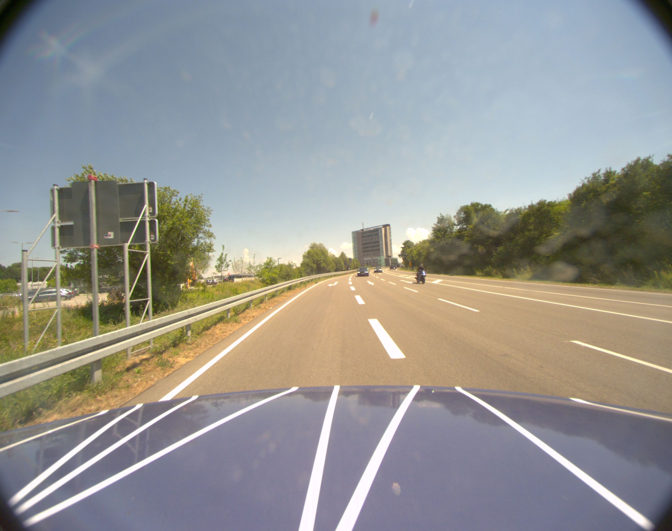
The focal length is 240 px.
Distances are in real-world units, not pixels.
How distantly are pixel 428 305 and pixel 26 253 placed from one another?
431 inches

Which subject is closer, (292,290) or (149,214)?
(149,214)

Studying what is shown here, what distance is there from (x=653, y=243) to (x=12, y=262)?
26.0 meters

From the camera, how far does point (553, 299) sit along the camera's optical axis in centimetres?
1008

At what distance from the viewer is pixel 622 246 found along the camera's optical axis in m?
15.7

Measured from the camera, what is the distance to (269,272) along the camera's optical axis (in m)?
37.1

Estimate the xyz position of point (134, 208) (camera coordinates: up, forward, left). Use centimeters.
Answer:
(122, 486, 416)

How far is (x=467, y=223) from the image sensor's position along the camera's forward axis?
112 feet

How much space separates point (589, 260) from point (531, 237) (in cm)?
628

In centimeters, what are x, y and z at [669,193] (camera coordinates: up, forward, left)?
(430, 1351, -1904)

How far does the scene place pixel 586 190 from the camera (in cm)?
1790

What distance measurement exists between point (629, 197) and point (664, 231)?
2.71m

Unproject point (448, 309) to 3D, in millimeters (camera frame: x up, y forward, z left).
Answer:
(-1495, 8617, -4073)

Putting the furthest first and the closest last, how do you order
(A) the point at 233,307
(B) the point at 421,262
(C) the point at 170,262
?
(B) the point at 421,262 > (C) the point at 170,262 > (A) the point at 233,307

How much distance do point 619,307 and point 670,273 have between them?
878 centimetres

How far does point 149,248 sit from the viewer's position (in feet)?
15.9

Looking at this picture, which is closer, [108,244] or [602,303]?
[108,244]

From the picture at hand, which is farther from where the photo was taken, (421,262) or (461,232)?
(421,262)

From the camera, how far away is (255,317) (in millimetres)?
8184

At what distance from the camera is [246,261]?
95.8 feet

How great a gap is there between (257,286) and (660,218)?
1410 inches

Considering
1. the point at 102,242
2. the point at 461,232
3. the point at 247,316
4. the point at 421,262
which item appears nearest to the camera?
the point at 102,242

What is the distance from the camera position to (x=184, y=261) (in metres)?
14.1
